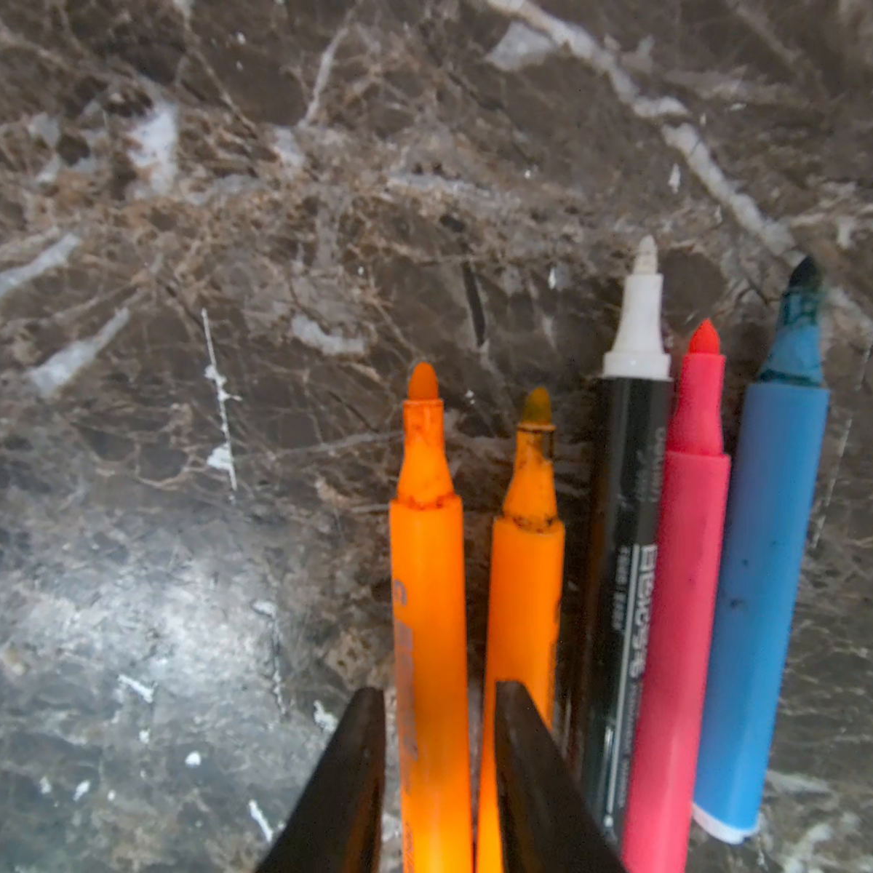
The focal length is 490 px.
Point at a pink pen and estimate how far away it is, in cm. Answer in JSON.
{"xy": [695, 462], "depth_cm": 10.0}
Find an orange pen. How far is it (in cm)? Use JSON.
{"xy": [423, 516], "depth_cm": 9.5}
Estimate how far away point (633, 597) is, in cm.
10.0
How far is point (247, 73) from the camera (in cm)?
9.5
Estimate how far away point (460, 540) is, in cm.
9.9
